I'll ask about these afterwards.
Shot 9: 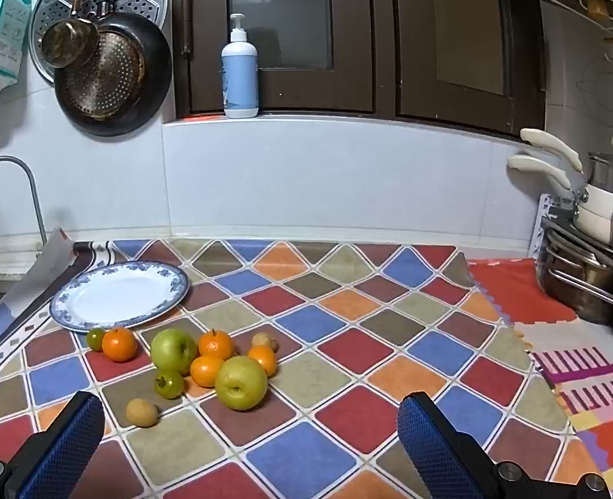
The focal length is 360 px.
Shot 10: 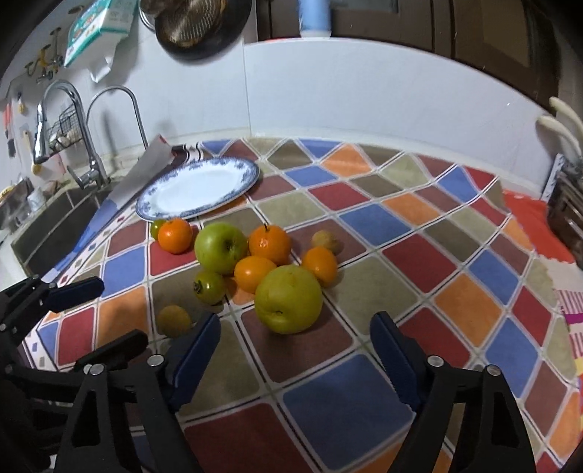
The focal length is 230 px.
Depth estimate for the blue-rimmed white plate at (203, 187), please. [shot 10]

roughly 0.362m

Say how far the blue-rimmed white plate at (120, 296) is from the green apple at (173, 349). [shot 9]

roughly 0.225m

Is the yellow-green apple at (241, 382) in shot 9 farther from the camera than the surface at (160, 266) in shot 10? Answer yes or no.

yes

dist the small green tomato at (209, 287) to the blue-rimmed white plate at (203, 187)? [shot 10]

roughly 0.238m

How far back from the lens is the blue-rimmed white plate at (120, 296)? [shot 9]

roughly 0.490m

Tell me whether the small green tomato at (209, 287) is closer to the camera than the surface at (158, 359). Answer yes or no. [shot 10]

no

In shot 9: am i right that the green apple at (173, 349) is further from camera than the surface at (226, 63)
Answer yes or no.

no

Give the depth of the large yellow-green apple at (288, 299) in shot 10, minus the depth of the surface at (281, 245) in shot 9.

-0.466m

